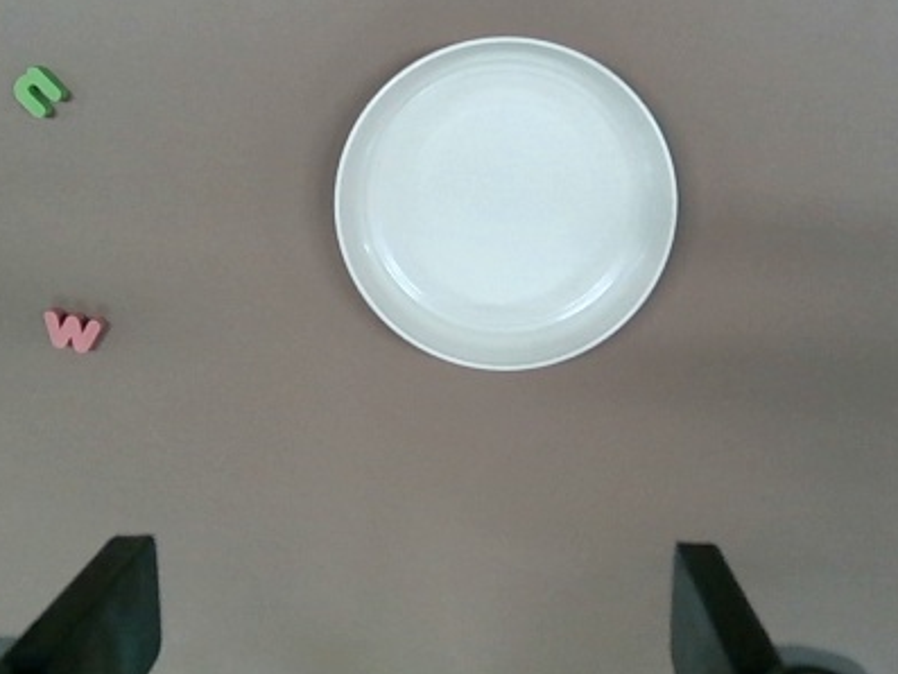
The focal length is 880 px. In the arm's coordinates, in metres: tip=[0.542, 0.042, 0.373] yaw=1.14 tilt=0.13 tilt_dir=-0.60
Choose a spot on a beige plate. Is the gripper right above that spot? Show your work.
Beige plate: pixel (507, 202)
Where the gripper would land: (469, 193)
Error right in the picture ≈ 0.023 m
Error up in the picture ≈ -0.005 m
Picture right, in the arm's axes = (cos(yaw), sin(yaw)) = (cos(1.14), sin(1.14)) = (0.418, 0.909)
Picture up, in the arm's axes = (-sin(yaw), cos(yaw)) = (-0.909, 0.418)
Move = error right × picture right + error up × picture up = 0.023 × (0.418, 0.909) + (-0.005) × (-0.909, 0.418) = (0.014, 0.019) m
New position = tip + move = (0.542, 0.042) + (0.014, 0.019) = (0.556, 0.061) m
Distance to move = √(0.014² + 0.019²) = 0.024 m
Lined up (within 0.02 m)? 0.024 ≥ 0.02, so no
